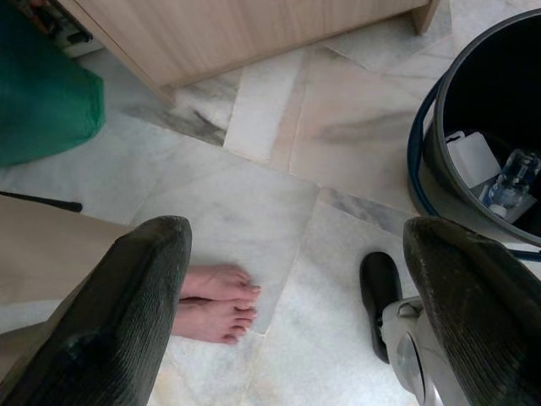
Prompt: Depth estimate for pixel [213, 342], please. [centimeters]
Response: 66.6 cm

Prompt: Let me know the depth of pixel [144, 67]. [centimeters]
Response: 63.0 cm

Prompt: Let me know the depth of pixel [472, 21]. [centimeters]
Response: 71.1 cm

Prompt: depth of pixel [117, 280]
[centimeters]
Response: 6.4 cm

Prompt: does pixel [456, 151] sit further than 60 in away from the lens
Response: No

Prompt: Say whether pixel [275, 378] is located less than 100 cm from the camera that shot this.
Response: Yes

